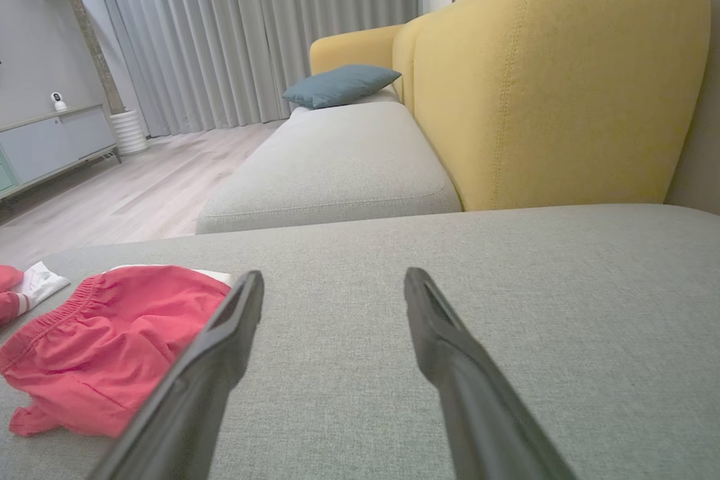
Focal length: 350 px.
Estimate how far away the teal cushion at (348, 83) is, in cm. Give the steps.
Physical span ≈ 52.8 cm
Edge pixels: (291, 102), (392, 70)
Span in the image = sqrt((392 - 291)^2 + (102 - 70)^2) = 106 px
Depth = focal length * physical span / span in the image = 350 * 52.8 / 106 = 174.3 cm
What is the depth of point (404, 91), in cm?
169.6
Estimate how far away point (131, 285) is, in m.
0.320
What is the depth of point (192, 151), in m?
2.977
